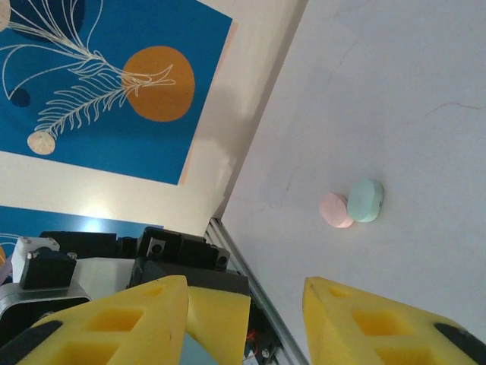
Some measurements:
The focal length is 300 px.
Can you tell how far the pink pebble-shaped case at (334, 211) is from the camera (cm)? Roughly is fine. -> 44
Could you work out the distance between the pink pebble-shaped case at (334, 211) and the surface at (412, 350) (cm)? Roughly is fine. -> 40
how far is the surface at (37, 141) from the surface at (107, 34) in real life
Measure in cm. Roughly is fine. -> 26
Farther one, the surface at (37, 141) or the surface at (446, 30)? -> surface at (37, 141)
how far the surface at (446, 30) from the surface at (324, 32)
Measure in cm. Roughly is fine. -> 25
